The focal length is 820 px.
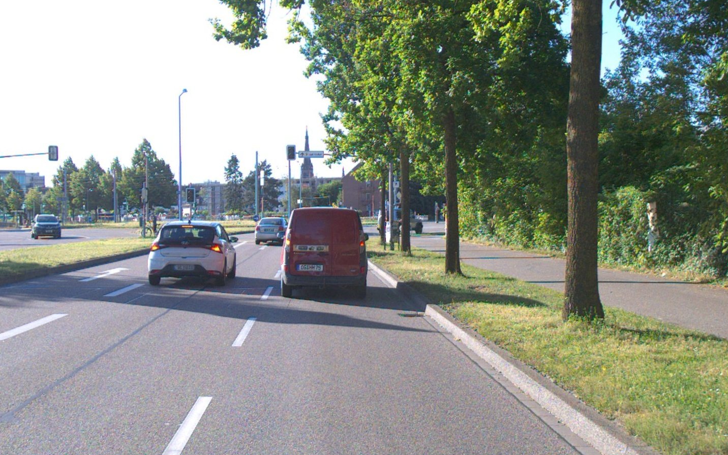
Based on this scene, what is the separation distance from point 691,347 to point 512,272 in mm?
13324

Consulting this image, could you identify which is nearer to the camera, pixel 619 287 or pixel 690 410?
pixel 690 410

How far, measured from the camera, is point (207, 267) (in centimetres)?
1786

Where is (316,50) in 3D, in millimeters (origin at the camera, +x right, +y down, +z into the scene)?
(-1762, -6262, 30440)

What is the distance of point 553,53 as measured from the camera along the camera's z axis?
1871 cm

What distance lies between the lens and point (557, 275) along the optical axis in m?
20.6

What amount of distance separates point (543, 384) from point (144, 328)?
6.17 m

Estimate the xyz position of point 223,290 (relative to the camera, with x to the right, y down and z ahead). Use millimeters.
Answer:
(-3079, 1322, 17914)

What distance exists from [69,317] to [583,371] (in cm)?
841

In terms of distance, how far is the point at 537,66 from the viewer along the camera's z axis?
18244 millimetres

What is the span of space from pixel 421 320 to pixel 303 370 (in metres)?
4.88

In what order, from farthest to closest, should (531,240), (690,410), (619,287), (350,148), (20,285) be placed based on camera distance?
(350,148) > (531,240) > (20,285) > (619,287) > (690,410)

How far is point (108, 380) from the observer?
7.92 m

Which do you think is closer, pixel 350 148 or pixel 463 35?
pixel 463 35

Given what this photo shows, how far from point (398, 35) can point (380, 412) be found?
1277 centimetres

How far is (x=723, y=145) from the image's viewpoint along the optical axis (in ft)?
48.2

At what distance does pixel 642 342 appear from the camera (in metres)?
9.77

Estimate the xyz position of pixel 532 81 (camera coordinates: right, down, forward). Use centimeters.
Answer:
(354, -294, 1742)

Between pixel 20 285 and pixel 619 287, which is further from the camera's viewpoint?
pixel 20 285

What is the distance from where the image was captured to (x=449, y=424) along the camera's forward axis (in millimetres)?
6434

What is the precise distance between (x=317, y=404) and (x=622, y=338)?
4486 millimetres

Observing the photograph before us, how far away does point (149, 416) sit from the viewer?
6.48 metres

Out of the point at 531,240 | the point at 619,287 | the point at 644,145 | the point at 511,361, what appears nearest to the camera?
the point at 511,361
